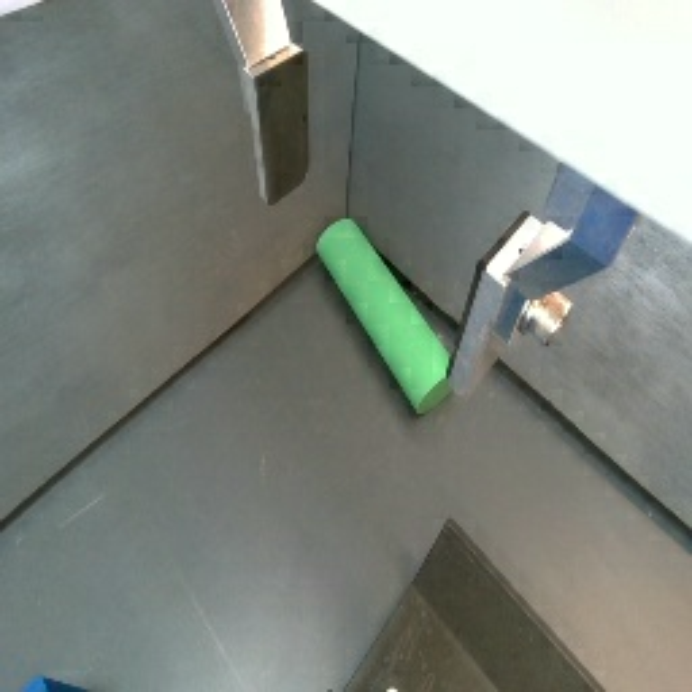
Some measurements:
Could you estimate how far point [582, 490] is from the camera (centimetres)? 29.8 centimetres
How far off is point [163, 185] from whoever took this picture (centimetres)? 32.4 centimetres
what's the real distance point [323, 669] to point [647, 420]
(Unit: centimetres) 24.9 centimetres
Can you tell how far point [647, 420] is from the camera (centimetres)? 28.9 centimetres
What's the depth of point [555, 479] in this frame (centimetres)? 30.2 centimetres
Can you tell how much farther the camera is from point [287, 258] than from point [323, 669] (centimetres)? 13.6 centimetres
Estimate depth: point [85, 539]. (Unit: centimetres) 28.0 centimetres
